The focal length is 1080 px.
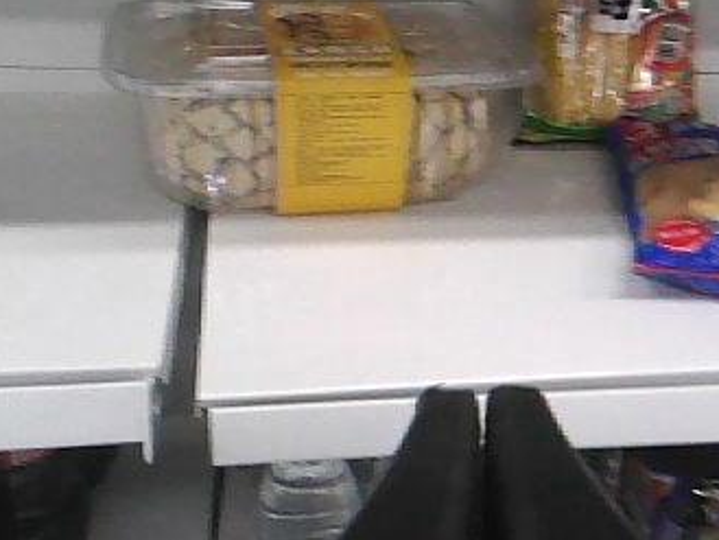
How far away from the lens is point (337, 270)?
54.7cm

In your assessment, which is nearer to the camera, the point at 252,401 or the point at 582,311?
the point at 252,401

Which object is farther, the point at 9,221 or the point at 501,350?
the point at 9,221

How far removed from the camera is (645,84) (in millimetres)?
685

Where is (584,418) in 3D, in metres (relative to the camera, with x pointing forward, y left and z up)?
(0.470, -0.098, -0.065)

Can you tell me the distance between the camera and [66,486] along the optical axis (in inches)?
30.00

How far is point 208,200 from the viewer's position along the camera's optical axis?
59.4 cm

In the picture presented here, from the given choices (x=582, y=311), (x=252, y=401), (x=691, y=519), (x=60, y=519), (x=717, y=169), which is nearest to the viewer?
(x=252, y=401)

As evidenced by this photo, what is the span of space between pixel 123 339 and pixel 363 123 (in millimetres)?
164

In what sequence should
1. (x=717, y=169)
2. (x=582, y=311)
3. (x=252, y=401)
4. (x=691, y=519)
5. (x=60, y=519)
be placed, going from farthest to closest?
(x=60, y=519) → (x=691, y=519) → (x=717, y=169) → (x=582, y=311) → (x=252, y=401)

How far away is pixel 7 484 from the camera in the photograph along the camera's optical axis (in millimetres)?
725

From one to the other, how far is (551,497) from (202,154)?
502mm

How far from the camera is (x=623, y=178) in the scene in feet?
2.03

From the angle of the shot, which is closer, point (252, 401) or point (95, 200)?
point (252, 401)

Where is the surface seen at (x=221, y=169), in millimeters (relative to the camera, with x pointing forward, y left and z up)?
(581, 73, 54)

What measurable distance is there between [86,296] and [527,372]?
211 millimetres

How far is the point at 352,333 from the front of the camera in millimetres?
499

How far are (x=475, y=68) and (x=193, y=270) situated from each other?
0.596ft

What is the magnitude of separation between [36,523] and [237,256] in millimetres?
287

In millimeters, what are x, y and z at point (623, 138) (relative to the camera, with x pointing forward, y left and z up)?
(650, -163, 81)

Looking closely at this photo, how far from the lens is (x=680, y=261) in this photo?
50.9cm

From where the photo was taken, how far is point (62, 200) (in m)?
0.62

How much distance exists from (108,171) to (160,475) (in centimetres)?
28.7
